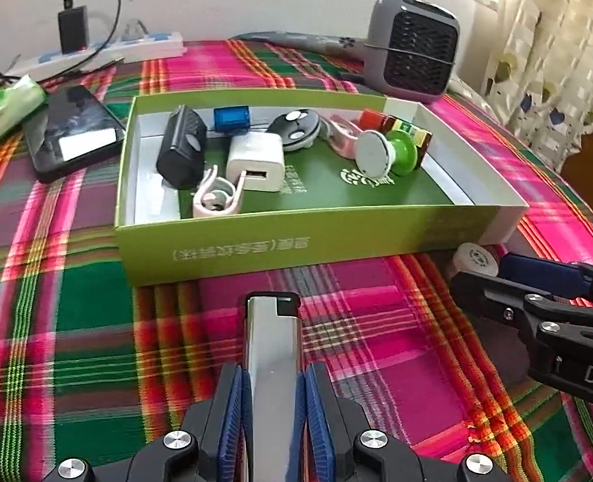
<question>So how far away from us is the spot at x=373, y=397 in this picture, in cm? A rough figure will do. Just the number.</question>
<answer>12</answer>
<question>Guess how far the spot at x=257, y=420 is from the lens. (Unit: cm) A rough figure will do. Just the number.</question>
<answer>10</answer>
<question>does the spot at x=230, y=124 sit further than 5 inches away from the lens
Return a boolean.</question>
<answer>True</answer>
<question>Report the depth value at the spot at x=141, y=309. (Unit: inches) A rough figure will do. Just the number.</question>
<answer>5</answer>
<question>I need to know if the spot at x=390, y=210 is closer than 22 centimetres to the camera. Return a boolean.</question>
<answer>True</answer>
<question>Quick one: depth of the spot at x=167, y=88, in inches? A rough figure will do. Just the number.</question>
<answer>12</answer>
